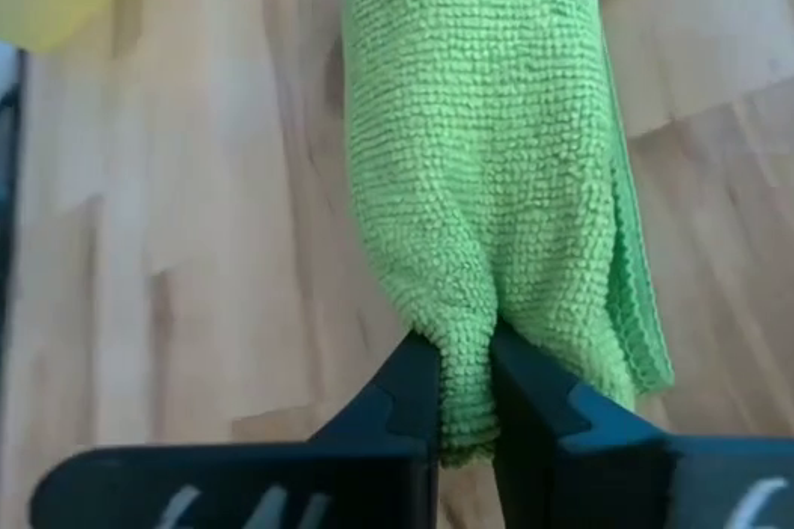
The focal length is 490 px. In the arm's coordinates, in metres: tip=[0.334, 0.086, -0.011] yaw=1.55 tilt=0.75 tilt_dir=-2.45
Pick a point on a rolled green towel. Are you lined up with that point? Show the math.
Rolled green towel: at (485, 183)
Going straight down, the gripper lands at: (461, 343)
Gap right in the picture ≈ 0.012 m
Gap up in the picture ≈ 0.030 m
Picture right, in the arm's axes = (cos(yaw), sin(yaw)) = (cos(1.55), sin(1.55)) = (0.021, 1.000)
Picture up, in the arm's axes = (-sin(yaw), cos(yaw)) = (-1.000, 0.021)
Move = gap right * picture right + gap up * picture up = 0.012 * (0.021, 1.000) + 0.030 * (-1.000, 0.021) = (-0.030, 0.013) m
Target = tip + move = (0.334, 0.086) + (-0.030, 0.013) = (0.304, 0.099) m
Distance to move = sqrt((-0.030)^2 + 0.013^2) = 0.033 m
Lined up (within 0.02 m)? 0.033 >= 0.02, so no
